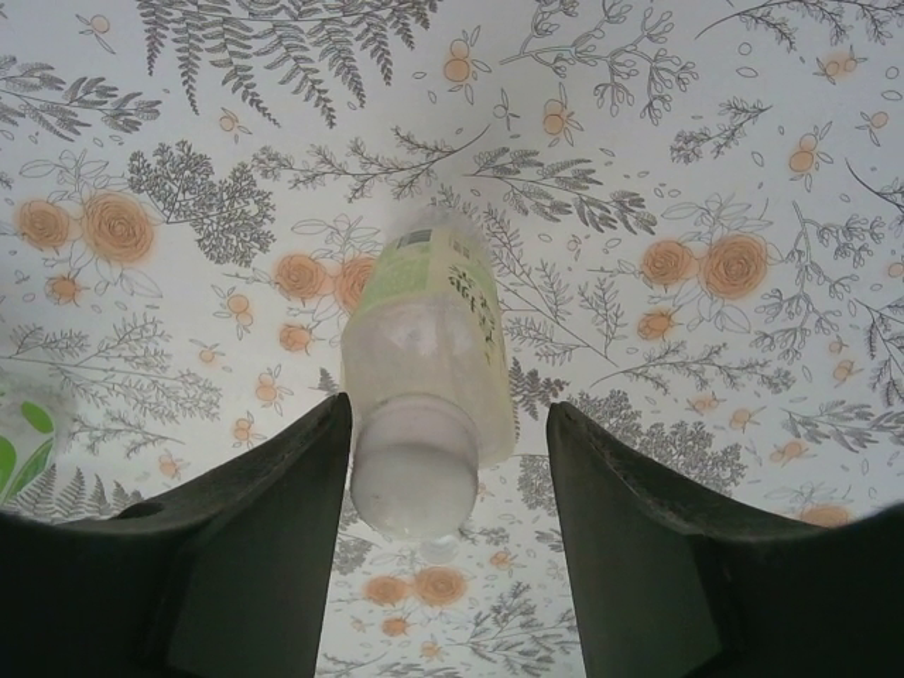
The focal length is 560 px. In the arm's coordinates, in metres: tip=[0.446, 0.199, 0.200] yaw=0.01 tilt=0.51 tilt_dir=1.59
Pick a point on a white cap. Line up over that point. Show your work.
White cap: at (413, 488)
Going straight down, the gripper lands at: (448, 408)
Gap right in the picture ≈ -0.008 m
Gap up in the picture ≈ -0.008 m
Picture right, in the arm's axes = (cos(yaw), sin(yaw)) = (cos(0.01), sin(0.01)) = (1.000, 0.010)
Picture up, in the arm's axes = (-sin(yaw), cos(yaw)) = (-0.010, 1.000)
Move = gap right * picture right + gap up * picture up = -0.008 * (1.000, 0.010) + (-0.008) * (-0.010, 1.000) = (-0.008, -0.008) m
New position = tip + move = (0.446, 0.199) + (-0.008, -0.008) = (0.438, 0.191) m
Length of the move = sqrt((-0.008)^2 + (-0.008)^2) = 0.011 m
Lined up before the move (within 0.02 m)? 0.011 < 0.02, so yes
